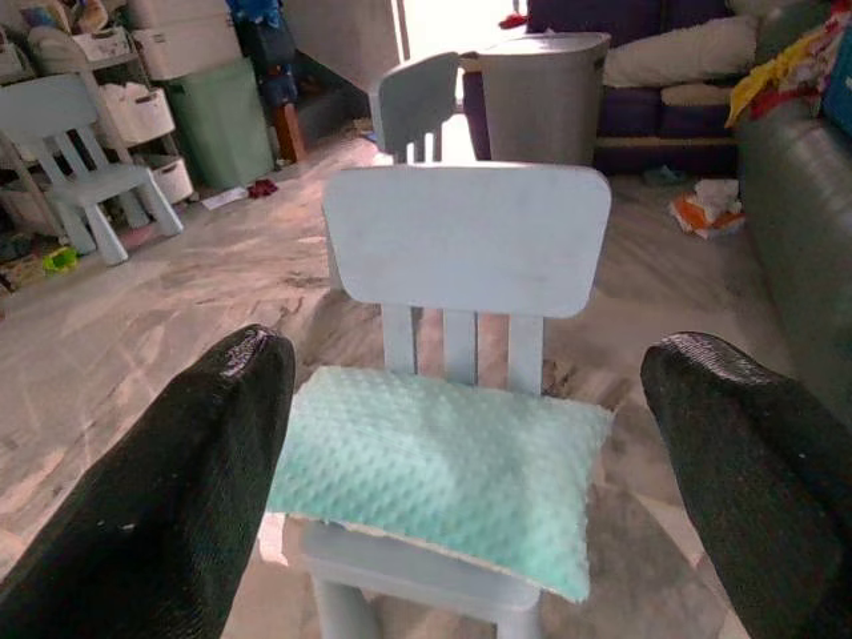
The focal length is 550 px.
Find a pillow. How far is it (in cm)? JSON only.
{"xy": [474, 473], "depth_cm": 60.4}
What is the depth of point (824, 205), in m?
0.966
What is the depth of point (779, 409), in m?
0.071
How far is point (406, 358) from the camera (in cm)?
77.2
